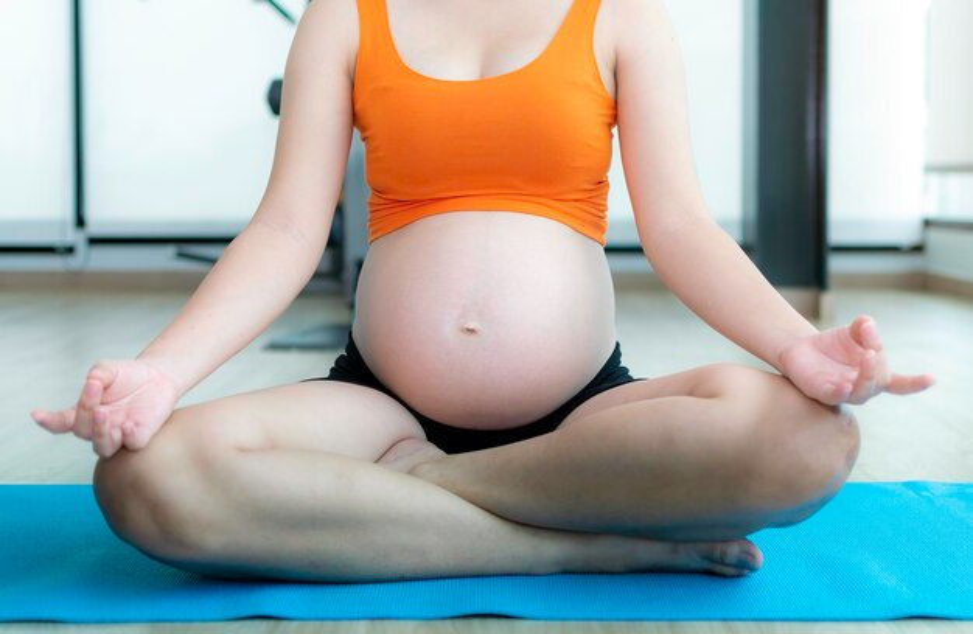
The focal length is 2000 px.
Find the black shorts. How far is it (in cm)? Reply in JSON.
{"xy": [479, 437], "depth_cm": 224.0}
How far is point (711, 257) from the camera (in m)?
2.120
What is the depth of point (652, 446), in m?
1.977
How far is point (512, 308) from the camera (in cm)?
217.1
